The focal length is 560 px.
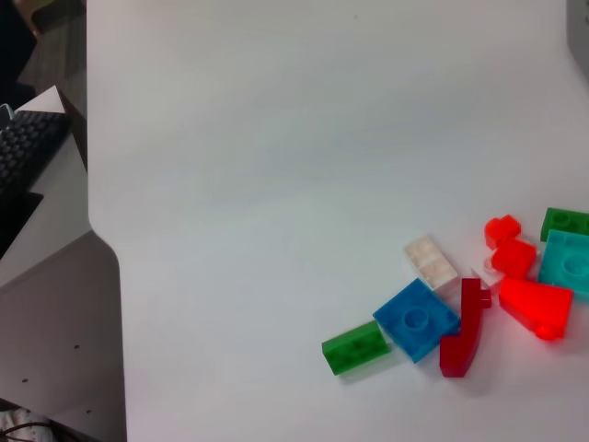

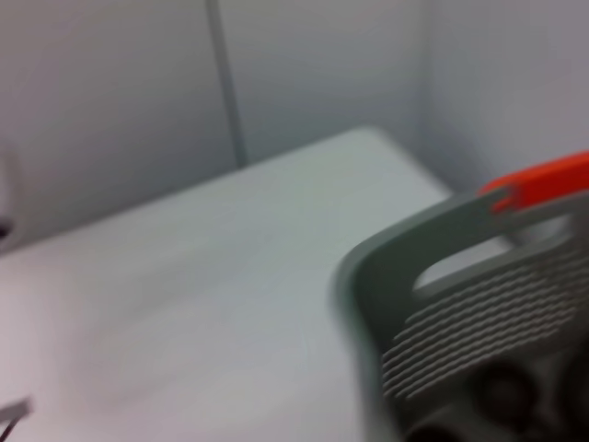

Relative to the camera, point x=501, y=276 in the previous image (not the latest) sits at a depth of 11 in.
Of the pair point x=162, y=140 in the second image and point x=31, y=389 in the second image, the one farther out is point x=162, y=140 in the second image.
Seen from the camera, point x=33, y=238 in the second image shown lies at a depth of 30 in.
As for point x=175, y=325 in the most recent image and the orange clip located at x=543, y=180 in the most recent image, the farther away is point x=175, y=325 in the most recent image.
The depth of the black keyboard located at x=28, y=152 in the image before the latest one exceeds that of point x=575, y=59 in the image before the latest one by 22 in.
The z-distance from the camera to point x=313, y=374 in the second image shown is 19 in.
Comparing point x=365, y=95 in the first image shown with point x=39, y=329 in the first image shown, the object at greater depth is point x=39, y=329 in the first image shown.
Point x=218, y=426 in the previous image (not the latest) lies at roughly 12 in from the camera.
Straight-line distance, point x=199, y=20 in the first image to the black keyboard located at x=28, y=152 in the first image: 19 in.
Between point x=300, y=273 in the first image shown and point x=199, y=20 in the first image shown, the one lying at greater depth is point x=199, y=20 in the first image shown.
